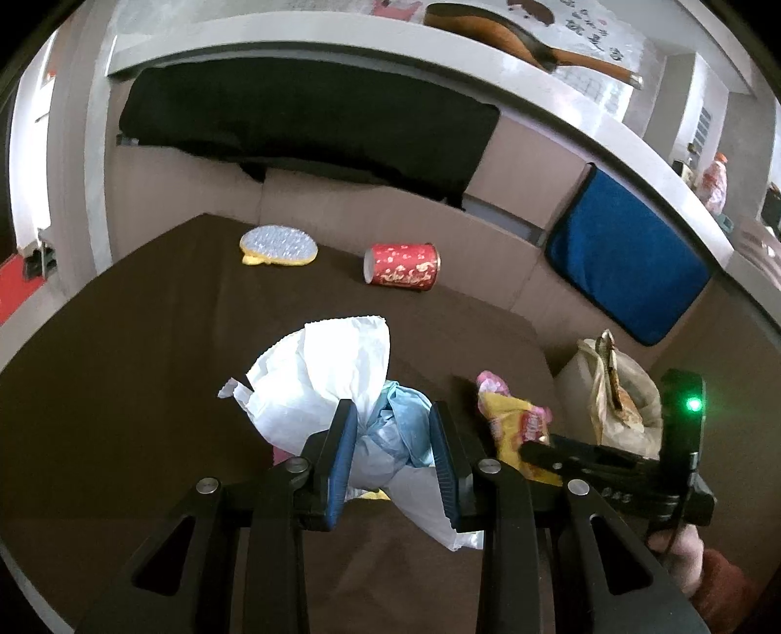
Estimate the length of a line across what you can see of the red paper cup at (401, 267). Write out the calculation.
Physical size: about 5.6 cm
Opposite edges: (401, 244), (401, 288)
Size in pixels = 288 - 244 = 44 px
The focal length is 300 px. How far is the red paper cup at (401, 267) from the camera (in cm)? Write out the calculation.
Depth = focal length * physical size / size in pixels = 300 * 5.6 / 44 = 38.2 cm
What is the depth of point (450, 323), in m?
0.374
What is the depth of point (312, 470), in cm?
7.5
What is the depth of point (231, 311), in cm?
26.4
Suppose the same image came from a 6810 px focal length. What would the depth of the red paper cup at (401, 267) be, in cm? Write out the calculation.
Depth = focal length * physical size / size in pixels = 6810 * 5.6 / 44 = 866.7 cm
